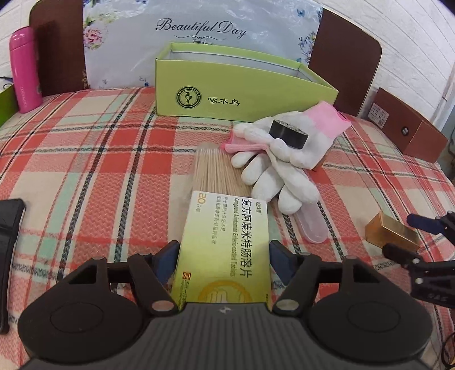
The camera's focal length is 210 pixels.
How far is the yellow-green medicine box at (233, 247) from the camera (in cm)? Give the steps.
Real span ≈ 5.7 cm
Opposite edges: (179, 250), (268, 246)
Apparent span = sqrt((268 - 179)^2 + (250 - 246)^2) = 89 px
Depth = focal length * real span / apparent span = 210 * 5.7 / 89 = 13.4 cm
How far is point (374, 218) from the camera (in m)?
0.198
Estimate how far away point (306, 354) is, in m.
0.039
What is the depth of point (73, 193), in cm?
17.5
